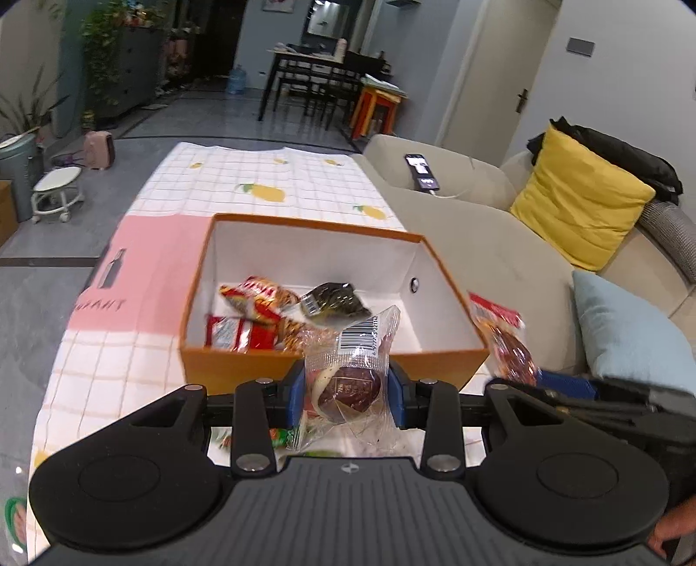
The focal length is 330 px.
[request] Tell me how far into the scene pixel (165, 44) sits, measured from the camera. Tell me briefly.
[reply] It's roughly 2.82 m from the lens.
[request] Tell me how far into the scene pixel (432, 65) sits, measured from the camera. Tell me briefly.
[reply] It's roughly 2.07 m from the lens.
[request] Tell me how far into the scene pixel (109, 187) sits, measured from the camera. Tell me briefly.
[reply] It's roughly 1.30 m from the lens.
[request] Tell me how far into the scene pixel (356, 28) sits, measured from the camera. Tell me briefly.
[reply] It's roughly 3.57 m from the lens.
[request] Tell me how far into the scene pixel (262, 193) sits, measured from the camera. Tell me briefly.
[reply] It's roughly 0.68 m from the lens.
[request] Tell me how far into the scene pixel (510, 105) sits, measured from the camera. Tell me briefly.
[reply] It's roughly 2.27 m from the lens.
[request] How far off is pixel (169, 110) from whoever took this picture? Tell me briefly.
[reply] Depth: 2.69 m.
